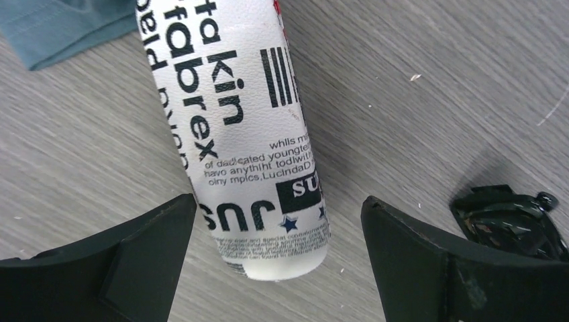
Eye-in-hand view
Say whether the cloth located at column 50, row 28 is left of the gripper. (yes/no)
Yes.
